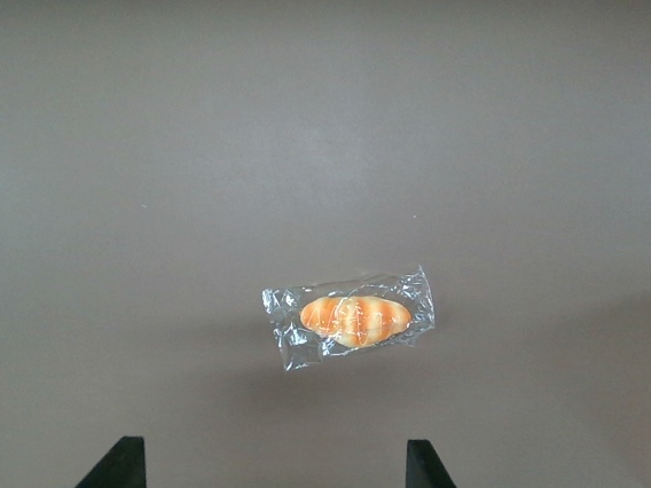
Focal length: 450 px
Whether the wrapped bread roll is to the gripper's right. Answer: Yes.
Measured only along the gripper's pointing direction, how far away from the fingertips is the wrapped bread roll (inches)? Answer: Approx. 14.0 inches.
